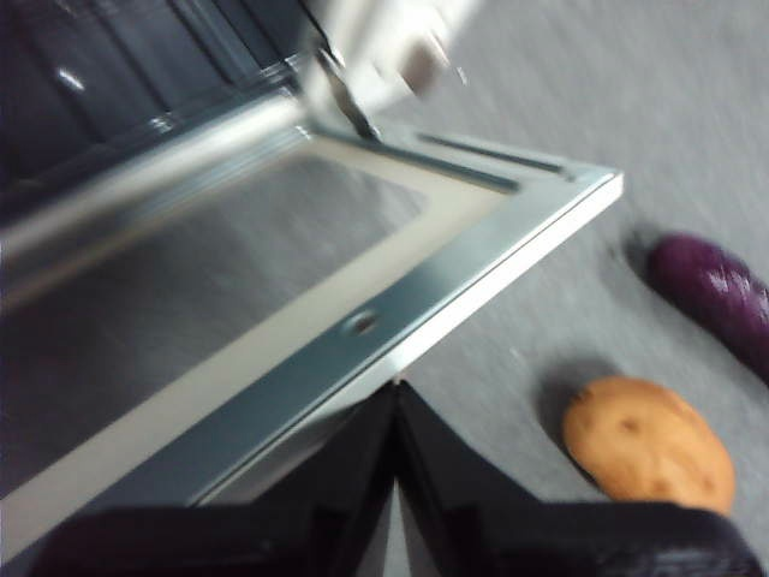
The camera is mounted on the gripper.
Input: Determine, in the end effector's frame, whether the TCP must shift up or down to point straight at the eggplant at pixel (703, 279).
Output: down
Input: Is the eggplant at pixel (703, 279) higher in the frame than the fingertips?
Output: yes
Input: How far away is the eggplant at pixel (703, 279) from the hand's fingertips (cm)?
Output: 29.8
